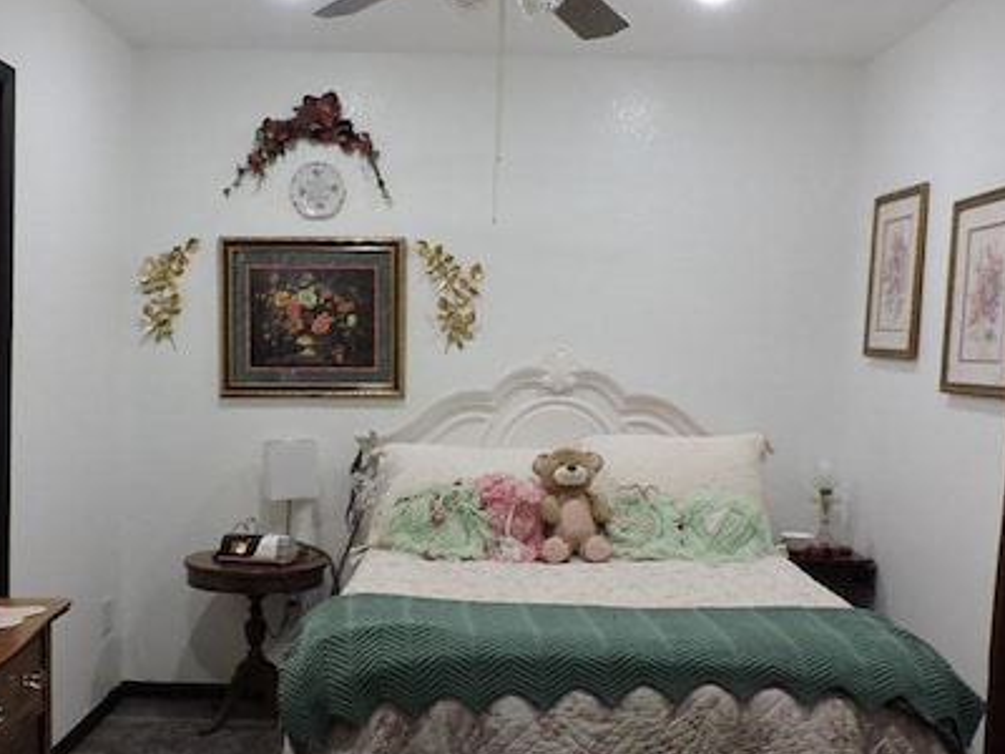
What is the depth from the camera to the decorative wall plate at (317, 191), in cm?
410.5
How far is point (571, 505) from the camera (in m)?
3.521
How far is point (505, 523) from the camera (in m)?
3.492
